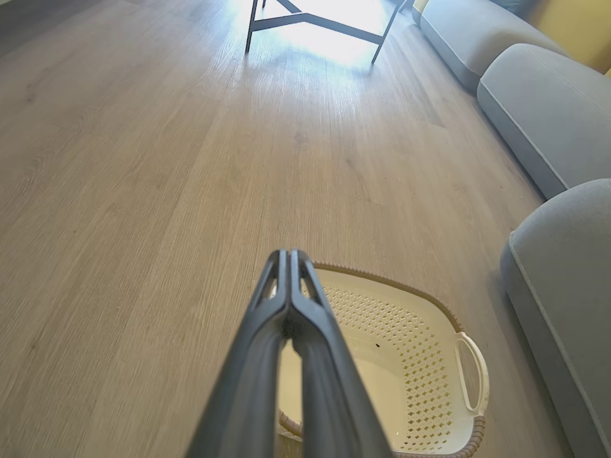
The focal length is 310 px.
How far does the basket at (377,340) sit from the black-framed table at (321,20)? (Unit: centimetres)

144.2 centimetres.

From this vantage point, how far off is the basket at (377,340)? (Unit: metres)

0.584 metres.

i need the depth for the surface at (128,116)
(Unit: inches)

32.7 inches.

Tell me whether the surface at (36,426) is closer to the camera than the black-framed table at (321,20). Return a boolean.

True

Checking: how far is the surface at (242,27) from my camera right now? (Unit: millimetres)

1438 millimetres.

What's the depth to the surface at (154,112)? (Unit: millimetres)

871 millimetres.

